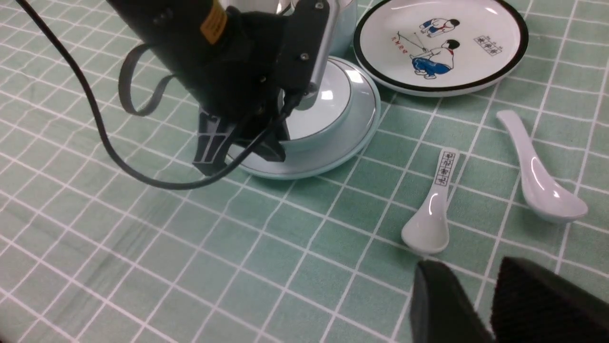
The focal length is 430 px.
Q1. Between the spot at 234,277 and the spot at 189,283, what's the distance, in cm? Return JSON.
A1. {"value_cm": 4.2}

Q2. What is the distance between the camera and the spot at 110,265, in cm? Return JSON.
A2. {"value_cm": 41.3}

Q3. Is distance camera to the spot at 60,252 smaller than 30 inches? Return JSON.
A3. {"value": true}

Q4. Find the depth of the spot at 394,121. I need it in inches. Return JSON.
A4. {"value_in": 18.2}

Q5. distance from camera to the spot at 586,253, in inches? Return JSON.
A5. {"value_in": 13.8}

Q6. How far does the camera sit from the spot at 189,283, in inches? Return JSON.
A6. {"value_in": 15.3}

